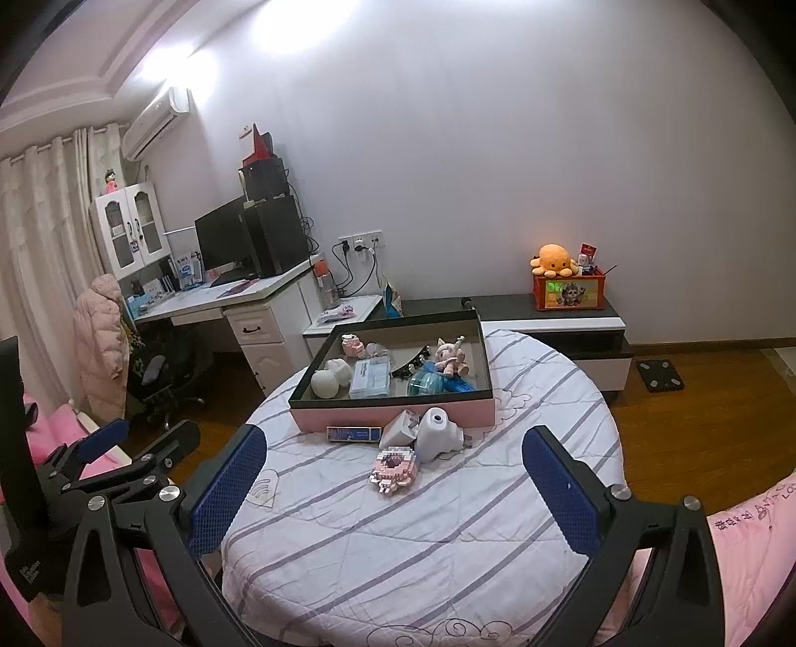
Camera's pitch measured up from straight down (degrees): 64
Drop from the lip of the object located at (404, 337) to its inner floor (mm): 49
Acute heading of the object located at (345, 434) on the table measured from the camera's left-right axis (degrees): 8
